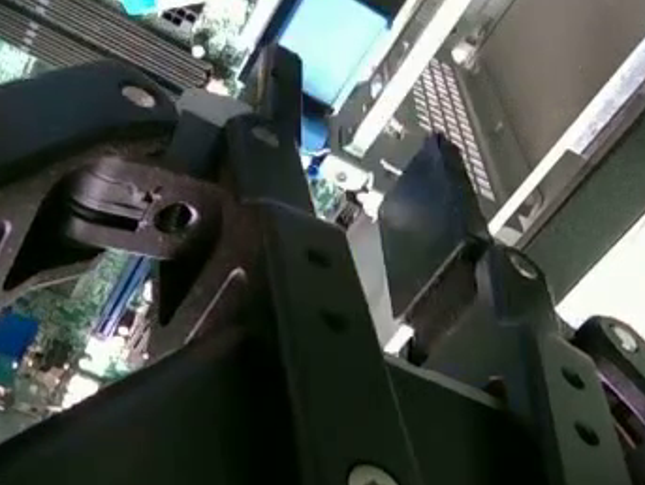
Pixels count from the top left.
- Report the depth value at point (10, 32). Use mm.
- 314 millimetres.
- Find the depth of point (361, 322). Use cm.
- 8 centimetres.
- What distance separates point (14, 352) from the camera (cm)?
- 40 centimetres.
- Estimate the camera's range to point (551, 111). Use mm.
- 238 millimetres.
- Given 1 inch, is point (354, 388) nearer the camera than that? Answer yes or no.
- No.
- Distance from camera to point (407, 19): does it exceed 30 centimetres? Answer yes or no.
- No.
